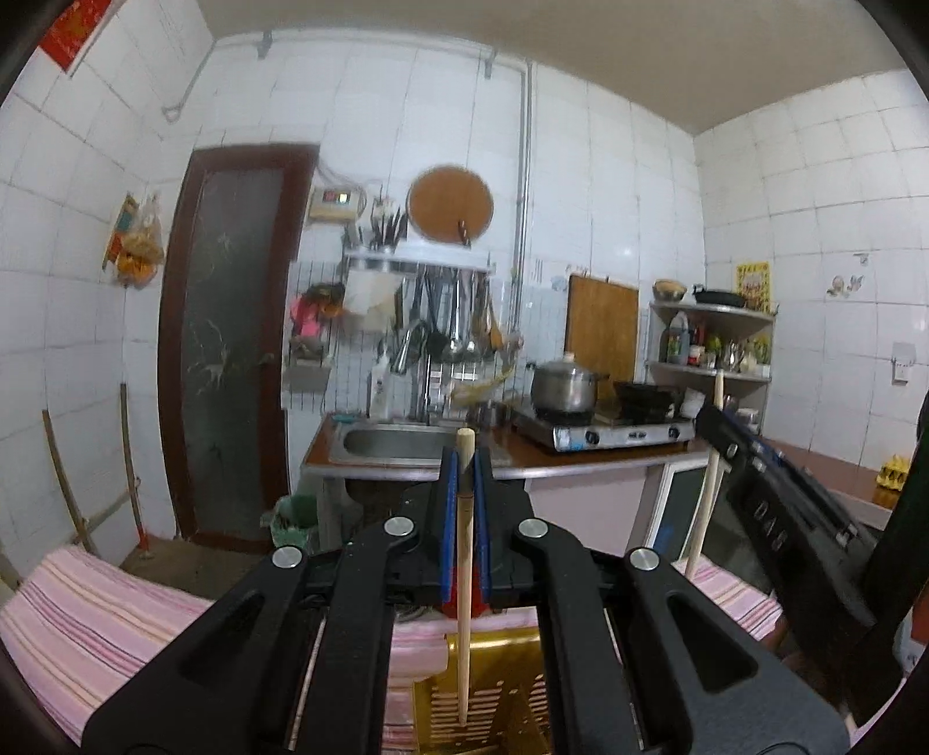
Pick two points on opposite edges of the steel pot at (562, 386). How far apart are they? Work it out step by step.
Physical size ~ 26.9 cm
Edge pixels: (531, 388), (606, 378)
Size in the image = sqrt((606 - 531)**2 + (388 - 378)**2) = 76 px
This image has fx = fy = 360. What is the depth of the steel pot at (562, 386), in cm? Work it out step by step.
Distance from the camera = focal length * physical size / size in the image = 360 * 26.9 / 76 = 127.4 cm
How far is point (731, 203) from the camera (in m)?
1.59
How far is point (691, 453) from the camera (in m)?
1.17
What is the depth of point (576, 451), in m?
1.09
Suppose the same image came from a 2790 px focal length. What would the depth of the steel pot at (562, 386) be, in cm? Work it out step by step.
Distance from the camera = focal length * physical size / size in the image = 2790 * 26.9 / 76 = 987.5 cm
